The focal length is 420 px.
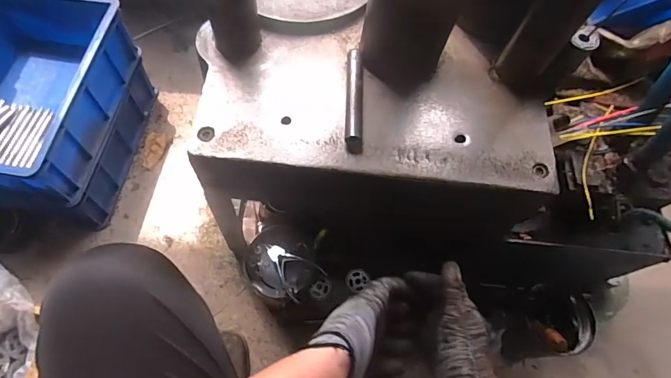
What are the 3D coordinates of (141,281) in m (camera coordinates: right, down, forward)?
(-0.189, 0.090, 0.405)

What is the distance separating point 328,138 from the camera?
52.9 cm

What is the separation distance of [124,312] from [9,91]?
0.727 meters

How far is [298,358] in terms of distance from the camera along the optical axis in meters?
0.406

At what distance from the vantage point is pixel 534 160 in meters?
0.540

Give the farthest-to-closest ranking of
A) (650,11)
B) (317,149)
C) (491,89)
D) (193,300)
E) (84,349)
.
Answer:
(650,11)
(491,89)
(317,149)
(193,300)
(84,349)

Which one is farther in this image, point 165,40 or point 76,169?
point 165,40

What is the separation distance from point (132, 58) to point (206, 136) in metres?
0.508

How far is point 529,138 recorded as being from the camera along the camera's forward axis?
21.86 inches

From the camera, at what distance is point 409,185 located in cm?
78.9

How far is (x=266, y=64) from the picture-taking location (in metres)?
0.567

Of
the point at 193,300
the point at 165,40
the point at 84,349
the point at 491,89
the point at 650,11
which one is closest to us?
the point at 84,349

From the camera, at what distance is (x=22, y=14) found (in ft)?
2.790

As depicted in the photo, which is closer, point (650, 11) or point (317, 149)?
point (317, 149)

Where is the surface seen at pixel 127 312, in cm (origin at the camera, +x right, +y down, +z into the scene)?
(-19.8, 11.6, 39.6)

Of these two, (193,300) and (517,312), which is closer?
(193,300)

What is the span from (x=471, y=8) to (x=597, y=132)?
0.265 m

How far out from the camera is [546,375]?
0.863 metres

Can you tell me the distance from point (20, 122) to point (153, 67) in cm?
35.5

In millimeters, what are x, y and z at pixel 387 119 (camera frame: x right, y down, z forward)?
(66, -91, 544)

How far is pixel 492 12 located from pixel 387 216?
403 millimetres

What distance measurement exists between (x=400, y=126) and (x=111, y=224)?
0.685m

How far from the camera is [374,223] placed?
2.759 feet
